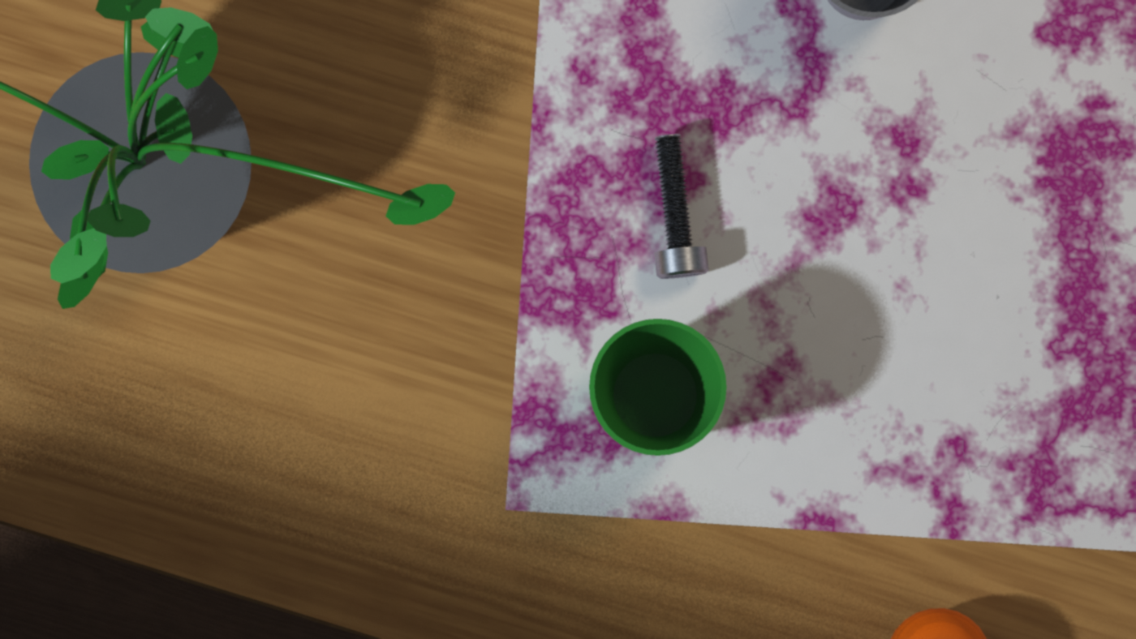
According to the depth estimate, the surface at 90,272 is 2.6 m from the camera.
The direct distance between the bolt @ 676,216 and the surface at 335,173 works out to 0.2 m.
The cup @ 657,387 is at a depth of 2.9 m.
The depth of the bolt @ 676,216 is 2.8 m.
